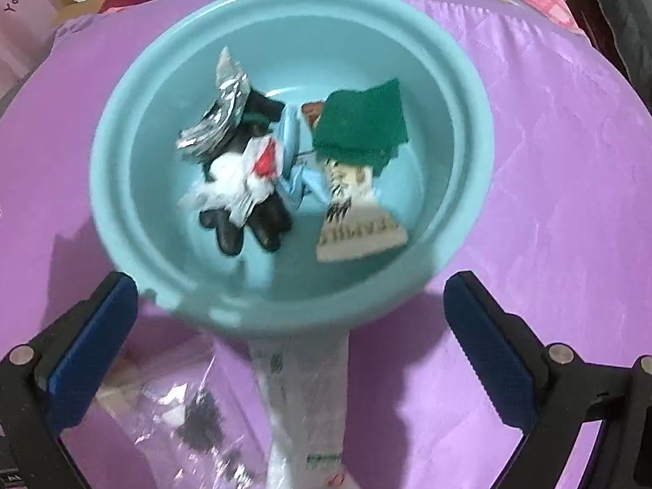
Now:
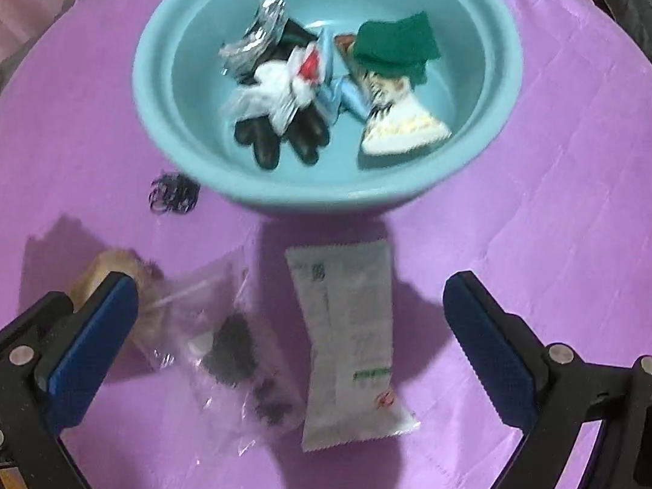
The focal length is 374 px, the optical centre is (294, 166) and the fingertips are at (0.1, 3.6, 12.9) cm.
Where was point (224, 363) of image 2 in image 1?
[196, 433]
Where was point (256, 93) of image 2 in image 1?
[210, 191]
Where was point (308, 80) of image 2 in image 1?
[263, 176]
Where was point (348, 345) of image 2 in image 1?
[302, 431]
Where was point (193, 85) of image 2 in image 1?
[154, 171]
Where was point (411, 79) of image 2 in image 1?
[374, 169]
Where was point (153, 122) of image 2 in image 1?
[107, 232]
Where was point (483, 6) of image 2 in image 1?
[455, 82]
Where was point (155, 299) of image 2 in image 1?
[130, 381]
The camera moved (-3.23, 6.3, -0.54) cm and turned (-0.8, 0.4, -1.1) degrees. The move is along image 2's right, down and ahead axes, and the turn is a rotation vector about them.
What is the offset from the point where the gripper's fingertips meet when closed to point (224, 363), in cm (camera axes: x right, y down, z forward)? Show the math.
Match in image 1: (196, 433)
Lens distortion: too large to triangulate
Estimated depth: about 23.3 cm
Right of the camera: about -4.9 cm
Down from the camera: about 13.8 cm
From the fingertips = (right, down, depth) - fingertips = (-4.9, 13.8, 23.3) - (0.1, 3.6, 12.9) = (-5.0, 10.2, 10.4) cm
Between the fingers? no
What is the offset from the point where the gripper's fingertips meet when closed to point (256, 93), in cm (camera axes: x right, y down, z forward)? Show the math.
Match in image 1: (210, 191)
Lens distortion: small
With the camera's turn undone = (210, 191) rotated by (0.8, -0.4, 1.1) degrees = (207, 184)
Parallax in y = 184 - 93 = 91 px
Pixels from centre = 184 - 166 = 18 px
Depth = (focal length * move down - pixels from centre * move ahead) / parallax = (374 * 6.3 - 18 * (-0.54)) / 91 = (2356.2 - (-9.72)) / 91 = 2365.92 / 91 = 26.0 cm
Right of the camera = (x - centre x) * depth / focal length = (256 - 294) * 26.0 / 374 = -2.6 cm
Down from the camera = (y - centre y) * depth / focal length = (93 - 166) * 26.0 / 374 = -5.1 cm
From the fingertips = (right, down, depth) - fingertips = (-2.6, -5.1, 26.0) - (0.1, 3.6, 12.9) = (-2.7, -8.7, 13.1) cm
Between the fingers? no
